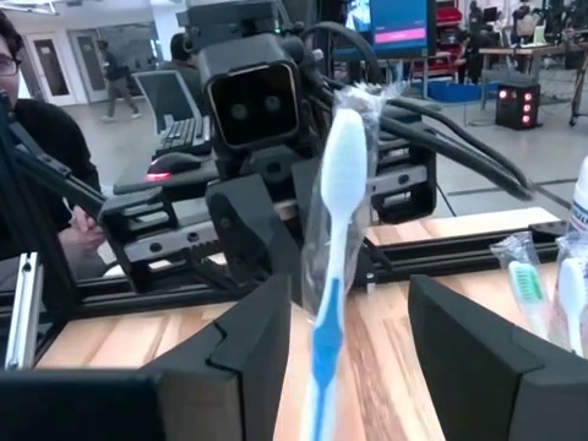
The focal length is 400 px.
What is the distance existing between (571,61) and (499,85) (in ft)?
3.371

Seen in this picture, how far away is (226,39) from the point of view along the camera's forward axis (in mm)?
244

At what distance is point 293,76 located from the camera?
200 mm

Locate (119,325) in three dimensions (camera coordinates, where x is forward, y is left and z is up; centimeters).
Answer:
(53.0, 22.8, -13.7)

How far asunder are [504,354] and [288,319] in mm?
53

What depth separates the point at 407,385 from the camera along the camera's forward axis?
15.07 inches

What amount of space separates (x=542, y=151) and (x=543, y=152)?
0.046 m

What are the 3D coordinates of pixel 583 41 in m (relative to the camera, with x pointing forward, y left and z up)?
(4.119, -3.132, 1.940)

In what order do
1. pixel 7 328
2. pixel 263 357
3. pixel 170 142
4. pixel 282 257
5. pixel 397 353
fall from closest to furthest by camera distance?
pixel 263 357
pixel 282 257
pixel 397 353
pixel 7 328
pixel 170 142

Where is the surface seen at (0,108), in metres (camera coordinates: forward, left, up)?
(0.439, 0.315, 0.121)

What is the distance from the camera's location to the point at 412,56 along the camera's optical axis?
31.00 inches

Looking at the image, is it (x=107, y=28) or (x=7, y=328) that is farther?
(x=107, y=28)

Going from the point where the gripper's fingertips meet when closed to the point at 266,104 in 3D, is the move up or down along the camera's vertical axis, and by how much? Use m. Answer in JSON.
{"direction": "up", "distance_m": 0.078}

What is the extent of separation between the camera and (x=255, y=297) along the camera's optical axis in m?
0.090

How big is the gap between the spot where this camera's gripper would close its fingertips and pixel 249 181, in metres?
0.101

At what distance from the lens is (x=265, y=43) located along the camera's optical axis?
0.203 meters

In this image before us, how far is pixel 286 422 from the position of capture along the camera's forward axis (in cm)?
36.2

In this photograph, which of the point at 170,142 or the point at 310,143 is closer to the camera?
the point at 310,143

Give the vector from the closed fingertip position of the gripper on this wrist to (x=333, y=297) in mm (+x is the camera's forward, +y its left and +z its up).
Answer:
(19, 3, -6)

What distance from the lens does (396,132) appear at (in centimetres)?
20.9

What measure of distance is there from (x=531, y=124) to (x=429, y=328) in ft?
16.559

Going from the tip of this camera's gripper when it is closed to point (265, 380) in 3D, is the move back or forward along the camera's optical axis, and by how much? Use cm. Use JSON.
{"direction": "back", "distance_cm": 3.3}

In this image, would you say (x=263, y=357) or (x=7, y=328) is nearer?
(x=263, y=357)

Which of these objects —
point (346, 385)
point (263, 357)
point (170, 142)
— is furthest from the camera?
point (170, 142)

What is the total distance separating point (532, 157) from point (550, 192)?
0.862 m

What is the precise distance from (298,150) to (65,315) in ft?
1.572

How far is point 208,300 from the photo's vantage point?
54.5 centimetres
